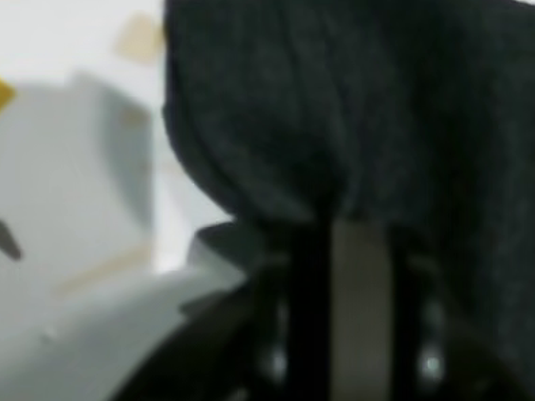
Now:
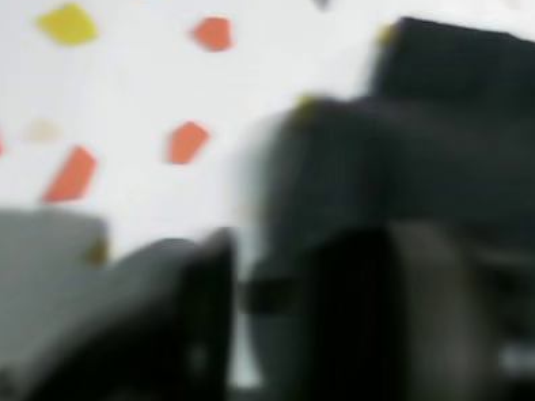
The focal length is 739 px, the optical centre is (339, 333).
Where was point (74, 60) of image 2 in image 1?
out of view
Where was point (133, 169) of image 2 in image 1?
out of view
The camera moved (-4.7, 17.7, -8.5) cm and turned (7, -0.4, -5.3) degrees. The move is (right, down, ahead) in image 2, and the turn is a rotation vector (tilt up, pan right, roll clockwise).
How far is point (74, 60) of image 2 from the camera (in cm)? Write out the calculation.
In image 1: out of view, so can't triangulate
Estimated depth ≈ 15.7 cm
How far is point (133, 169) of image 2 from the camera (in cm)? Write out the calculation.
In image 1: out of view, so can't triangulate
Estimated depth ≈ 15.4 cm
